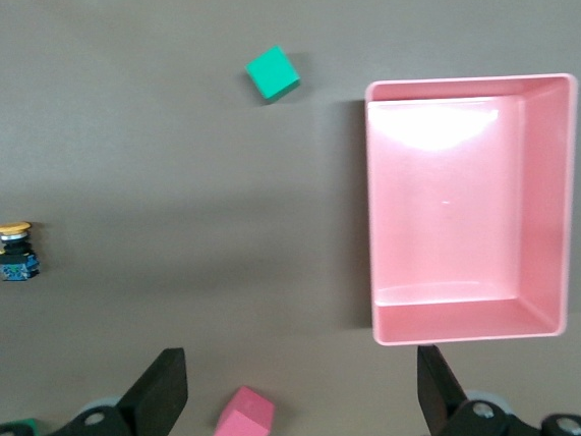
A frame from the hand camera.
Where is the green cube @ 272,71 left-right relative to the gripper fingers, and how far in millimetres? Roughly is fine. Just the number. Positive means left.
55
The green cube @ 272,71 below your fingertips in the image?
no
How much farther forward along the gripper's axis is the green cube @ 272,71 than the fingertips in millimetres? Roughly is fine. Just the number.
350
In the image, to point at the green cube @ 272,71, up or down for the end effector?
up
